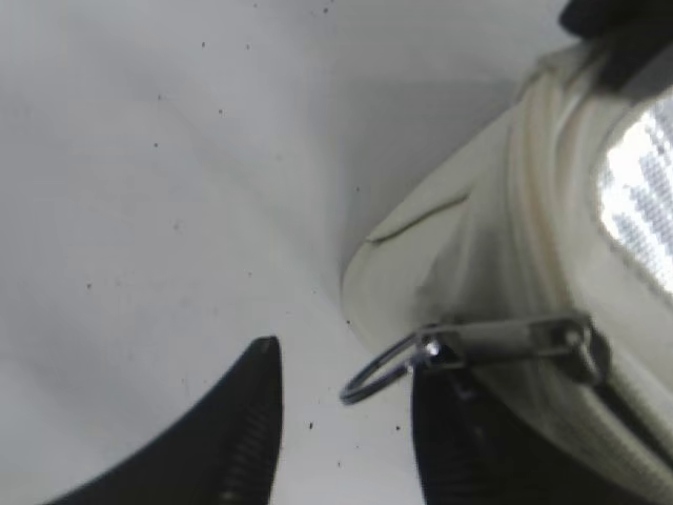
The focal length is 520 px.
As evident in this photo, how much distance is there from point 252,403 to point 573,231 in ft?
0.201

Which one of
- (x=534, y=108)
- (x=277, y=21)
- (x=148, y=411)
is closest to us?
(x=534, y=108)

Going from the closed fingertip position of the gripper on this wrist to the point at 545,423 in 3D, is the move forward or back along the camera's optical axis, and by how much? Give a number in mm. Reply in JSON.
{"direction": "back", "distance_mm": 21}

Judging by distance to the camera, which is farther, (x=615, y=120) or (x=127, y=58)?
(x=127, y=58)

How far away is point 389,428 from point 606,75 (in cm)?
16.4

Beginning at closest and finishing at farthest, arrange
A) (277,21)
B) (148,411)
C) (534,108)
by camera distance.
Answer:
(534,108) → (148,411) → (277,21)

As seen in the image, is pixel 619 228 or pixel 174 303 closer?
pixel 619 228

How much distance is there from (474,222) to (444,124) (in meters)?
0.152

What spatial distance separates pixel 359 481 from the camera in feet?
0.671

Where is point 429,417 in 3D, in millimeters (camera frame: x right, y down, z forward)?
(18, 36, 103)

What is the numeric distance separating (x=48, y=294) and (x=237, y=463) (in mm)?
152

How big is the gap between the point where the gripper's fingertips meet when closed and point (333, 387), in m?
0.093

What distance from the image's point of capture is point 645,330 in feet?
0.290

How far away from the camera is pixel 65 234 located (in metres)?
0.199

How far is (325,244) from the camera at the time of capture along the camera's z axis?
220 millimetres

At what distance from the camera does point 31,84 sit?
20.7 centimetres

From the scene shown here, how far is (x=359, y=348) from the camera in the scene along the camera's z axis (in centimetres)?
21.4

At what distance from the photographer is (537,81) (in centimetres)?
9.1

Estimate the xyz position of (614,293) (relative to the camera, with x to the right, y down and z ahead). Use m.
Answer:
(0.047, 0.010, 0.088)

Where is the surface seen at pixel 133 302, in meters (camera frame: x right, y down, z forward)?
(-0.078, 0.026, 0.200)

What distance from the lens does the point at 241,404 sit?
87 mm

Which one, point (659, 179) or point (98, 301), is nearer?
point (659, 179)

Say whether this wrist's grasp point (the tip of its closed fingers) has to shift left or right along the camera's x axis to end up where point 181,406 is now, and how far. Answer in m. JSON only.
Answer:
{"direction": "left", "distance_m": 0.061}

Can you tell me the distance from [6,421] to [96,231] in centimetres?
7.3

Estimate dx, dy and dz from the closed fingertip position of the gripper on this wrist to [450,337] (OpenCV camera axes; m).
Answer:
(0.021, -0.014, -0.010)

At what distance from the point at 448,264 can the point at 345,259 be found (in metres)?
0.111

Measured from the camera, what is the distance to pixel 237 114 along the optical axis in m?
0.222
